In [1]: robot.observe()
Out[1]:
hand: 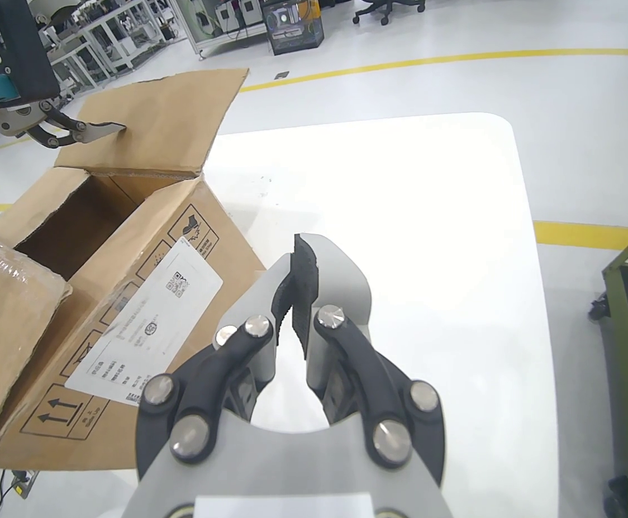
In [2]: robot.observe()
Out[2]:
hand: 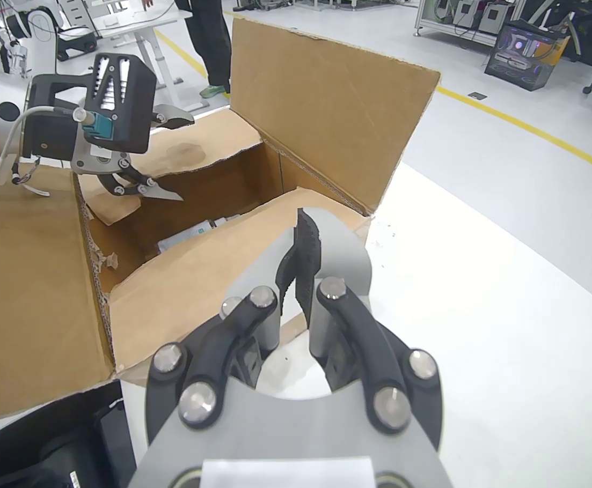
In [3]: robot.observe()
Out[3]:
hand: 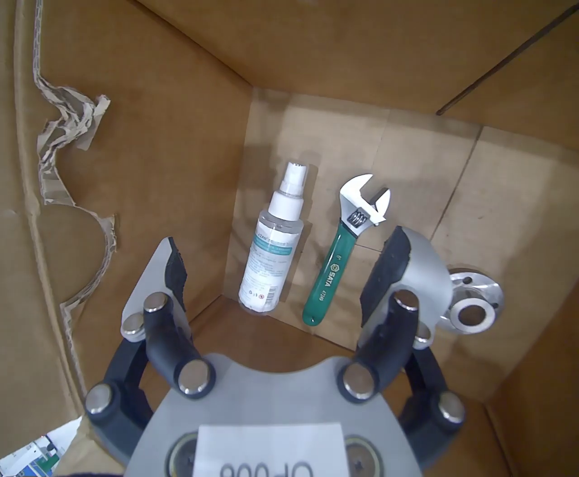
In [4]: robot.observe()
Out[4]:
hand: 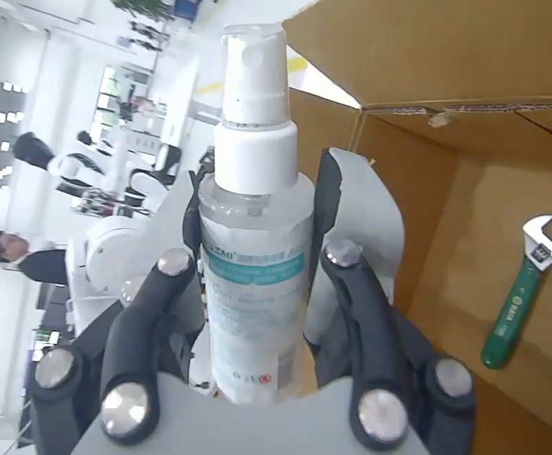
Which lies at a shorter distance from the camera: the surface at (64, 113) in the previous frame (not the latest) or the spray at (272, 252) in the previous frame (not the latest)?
The surface at (64, 113) in the previous frame (not the latest).
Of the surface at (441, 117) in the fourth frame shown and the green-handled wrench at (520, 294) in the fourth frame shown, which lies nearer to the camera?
The surface at (441, 117) in the fourth frame shown.
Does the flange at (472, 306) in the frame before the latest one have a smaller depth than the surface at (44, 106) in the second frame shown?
Yes.
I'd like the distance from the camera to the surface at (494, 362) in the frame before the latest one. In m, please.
0.17 m.
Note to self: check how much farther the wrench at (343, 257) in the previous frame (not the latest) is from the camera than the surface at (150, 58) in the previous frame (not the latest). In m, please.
0.09 m.
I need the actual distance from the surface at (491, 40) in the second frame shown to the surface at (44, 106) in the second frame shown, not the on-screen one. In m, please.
3.35 m.
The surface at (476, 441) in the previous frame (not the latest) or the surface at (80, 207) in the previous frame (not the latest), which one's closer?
The surface at (80, 207) in the previous frame (not the latest).
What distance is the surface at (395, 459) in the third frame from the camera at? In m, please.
0.04 m.
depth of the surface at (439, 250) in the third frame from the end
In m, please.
0.39 m.
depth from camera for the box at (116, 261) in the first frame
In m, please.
0.18 m.
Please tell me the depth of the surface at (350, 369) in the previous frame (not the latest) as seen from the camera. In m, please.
0.06 m.
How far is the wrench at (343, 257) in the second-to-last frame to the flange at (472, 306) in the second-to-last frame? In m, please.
0.10 m.
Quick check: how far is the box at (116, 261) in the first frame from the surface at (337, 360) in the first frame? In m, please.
0.18 m.
